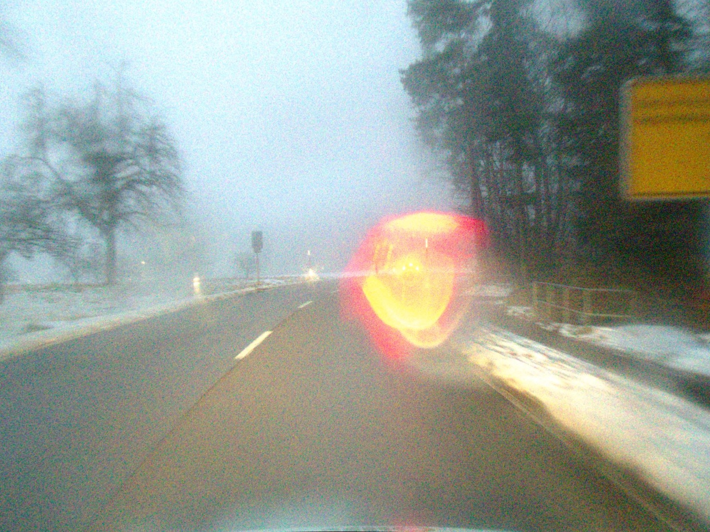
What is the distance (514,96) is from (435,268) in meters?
8.35

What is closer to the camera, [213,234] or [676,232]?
[676,232]

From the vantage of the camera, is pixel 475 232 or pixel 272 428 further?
pixel 475 232

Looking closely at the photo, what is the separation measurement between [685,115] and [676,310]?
530 centimetres

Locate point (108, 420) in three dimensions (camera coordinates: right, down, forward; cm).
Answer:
(-236, 141, 682)

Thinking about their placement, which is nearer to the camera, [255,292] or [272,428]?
[272,428]

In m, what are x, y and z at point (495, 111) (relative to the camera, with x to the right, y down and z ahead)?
(7.33, -7.75, 37.69)

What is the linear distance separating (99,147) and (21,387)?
29679 mm

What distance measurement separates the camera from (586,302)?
69.2ft

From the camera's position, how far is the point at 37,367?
34.6 ft

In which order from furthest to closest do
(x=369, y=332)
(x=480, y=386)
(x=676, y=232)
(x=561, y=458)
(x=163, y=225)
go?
(x=163, y=225), (x=676, y=232), (x=369, y=332), (x=480, y=386), (x=561, y=458)

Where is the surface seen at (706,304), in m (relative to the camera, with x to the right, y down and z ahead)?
(6.52, 0.69, 13.43)

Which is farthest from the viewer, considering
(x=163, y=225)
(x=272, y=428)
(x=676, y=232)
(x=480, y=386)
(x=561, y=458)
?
(x=163, y=225)

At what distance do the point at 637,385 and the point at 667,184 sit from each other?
3.58 meters

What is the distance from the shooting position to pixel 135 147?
127 feet

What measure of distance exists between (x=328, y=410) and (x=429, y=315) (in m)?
12.2

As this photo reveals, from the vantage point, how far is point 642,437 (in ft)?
19.9

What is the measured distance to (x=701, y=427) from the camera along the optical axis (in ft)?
21.3

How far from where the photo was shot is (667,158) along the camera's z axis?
421 inches

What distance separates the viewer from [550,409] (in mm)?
7517

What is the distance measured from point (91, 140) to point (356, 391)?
34.8 m

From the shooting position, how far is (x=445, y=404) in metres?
7.96

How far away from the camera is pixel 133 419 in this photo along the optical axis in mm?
6950
